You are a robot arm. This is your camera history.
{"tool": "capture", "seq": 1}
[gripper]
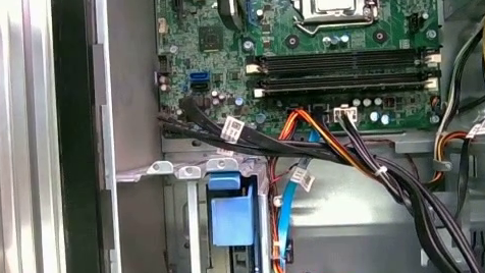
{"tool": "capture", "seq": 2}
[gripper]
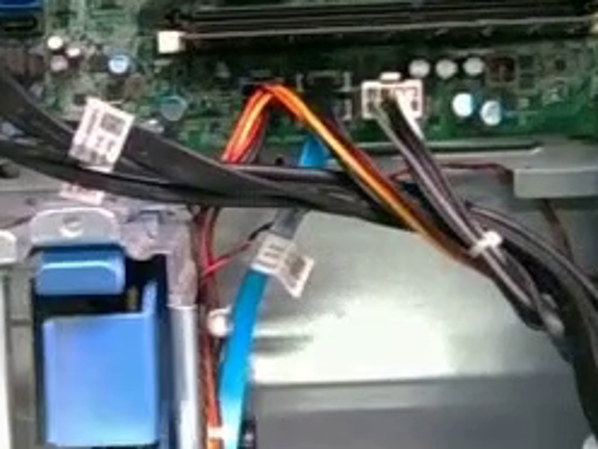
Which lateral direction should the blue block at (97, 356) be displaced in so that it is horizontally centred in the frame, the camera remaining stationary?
right

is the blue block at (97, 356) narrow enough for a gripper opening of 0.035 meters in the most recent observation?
yes

